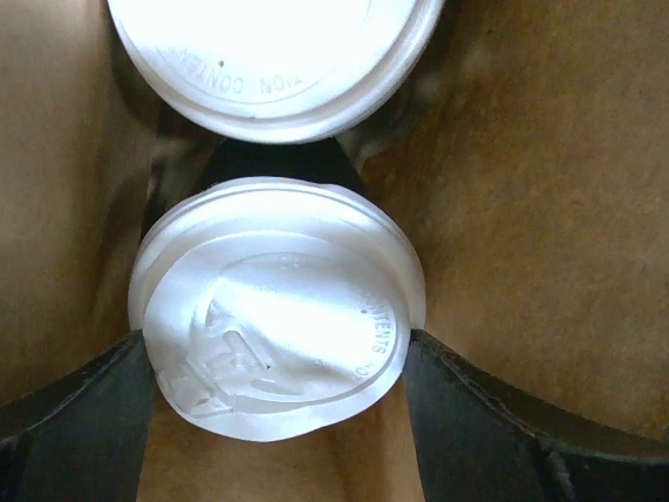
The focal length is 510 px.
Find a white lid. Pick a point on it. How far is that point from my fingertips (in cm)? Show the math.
Where the fingertips would meet: pixel (280, 340), depth ≈ 15.0 cm
White lid: pixel (279, 293), depth ≈ 13.7 cm
Forward = object depth - fingertip depth = 13.7 - 15.0 = -1.3 cm
Right of the fingertips ≈ 0.0 cm
Down from the fingertips ≈ -1.4 cm
Total distance = √(forward² + right² + down²) = √((-1.3)² + 0.0² + (-1.4)²) = 1.9 cm
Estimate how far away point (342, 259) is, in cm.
13.2
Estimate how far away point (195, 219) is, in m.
0.13
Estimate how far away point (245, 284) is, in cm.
13.7
